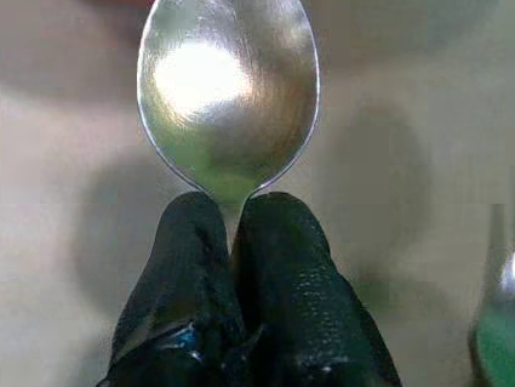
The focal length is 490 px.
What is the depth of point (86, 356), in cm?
14.4
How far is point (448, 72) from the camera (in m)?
0.191
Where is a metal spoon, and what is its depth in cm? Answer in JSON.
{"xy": [228, 63], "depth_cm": 10.9}
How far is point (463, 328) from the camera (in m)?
0.139
